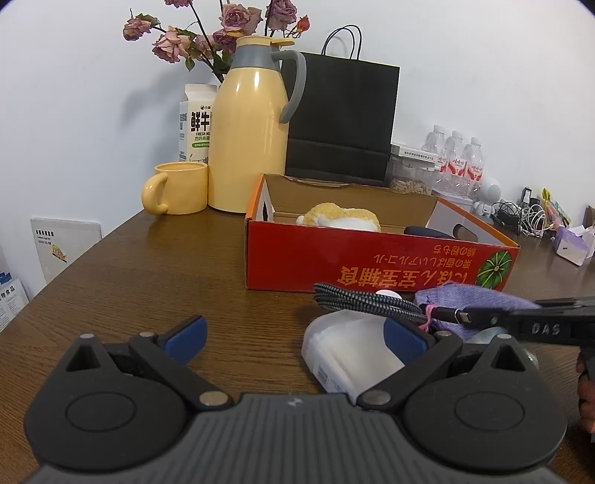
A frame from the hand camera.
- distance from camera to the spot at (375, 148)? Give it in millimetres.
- About 549 mm from the camera.
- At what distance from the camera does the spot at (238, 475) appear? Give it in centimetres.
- Approximately 3.6 cm.
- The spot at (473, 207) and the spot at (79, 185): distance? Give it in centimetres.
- Approximately 123.0 cm.
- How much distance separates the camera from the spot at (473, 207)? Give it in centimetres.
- 68.4 cm from the camera.
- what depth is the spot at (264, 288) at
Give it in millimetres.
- Looks like 261 mm.
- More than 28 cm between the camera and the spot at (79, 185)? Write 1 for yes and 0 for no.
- 1
